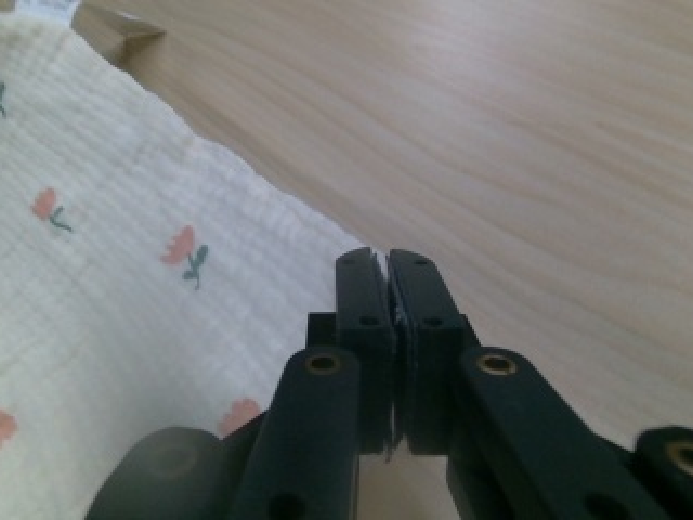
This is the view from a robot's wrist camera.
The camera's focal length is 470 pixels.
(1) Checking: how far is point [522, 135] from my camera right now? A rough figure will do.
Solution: Around 20 centimetres
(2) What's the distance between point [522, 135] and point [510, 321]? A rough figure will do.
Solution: Around 9 centimetres
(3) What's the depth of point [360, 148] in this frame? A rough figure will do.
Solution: Around 21 centimetres
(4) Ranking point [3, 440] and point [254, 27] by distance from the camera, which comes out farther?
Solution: Point [254, 27]
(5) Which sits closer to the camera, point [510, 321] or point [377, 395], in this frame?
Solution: Point [377, 395]
